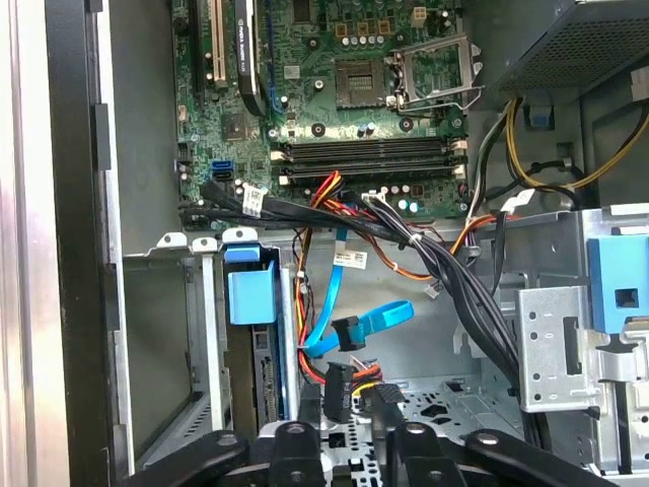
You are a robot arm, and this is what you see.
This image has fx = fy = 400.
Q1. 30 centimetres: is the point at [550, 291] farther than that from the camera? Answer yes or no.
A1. No

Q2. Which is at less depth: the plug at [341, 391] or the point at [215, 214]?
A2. The nearer one is the plug at [341, 391].

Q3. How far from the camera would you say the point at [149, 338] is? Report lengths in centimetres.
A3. Its depth is about 27.3 centimetres.

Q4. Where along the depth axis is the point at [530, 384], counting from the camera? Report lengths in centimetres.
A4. 19.8 centimetres or so.

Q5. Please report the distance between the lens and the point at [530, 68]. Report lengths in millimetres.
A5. That's 277 millimetres.

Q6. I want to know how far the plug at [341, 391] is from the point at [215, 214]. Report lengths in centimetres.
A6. It comes to 16.4 centimetres.

